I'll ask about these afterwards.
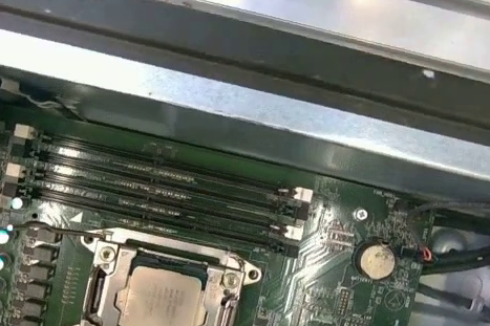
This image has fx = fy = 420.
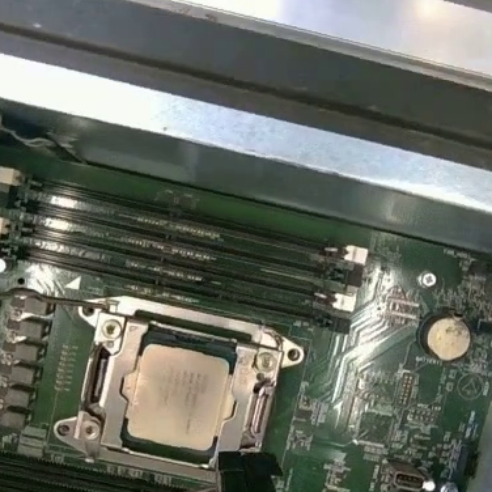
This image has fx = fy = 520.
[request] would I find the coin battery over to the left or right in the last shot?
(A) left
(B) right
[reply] (B)
